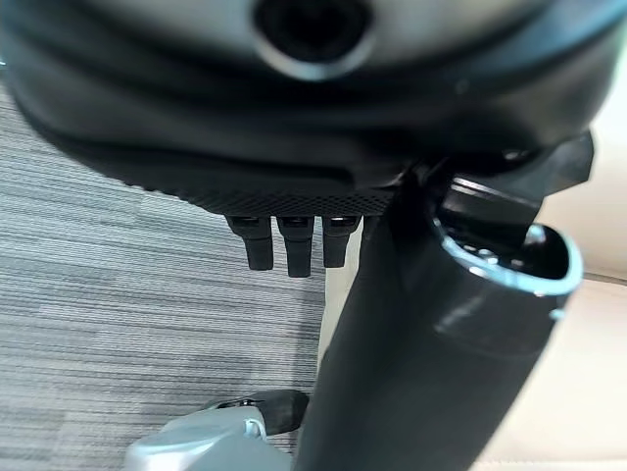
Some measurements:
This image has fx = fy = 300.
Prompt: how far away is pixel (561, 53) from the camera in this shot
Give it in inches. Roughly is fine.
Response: Roughly 2 in

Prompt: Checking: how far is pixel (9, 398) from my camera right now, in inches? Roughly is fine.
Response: Roughly 18 in

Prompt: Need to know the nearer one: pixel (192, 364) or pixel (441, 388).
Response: Pixel (441, 388)

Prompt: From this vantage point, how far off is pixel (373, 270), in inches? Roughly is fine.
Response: Roughly 3 in

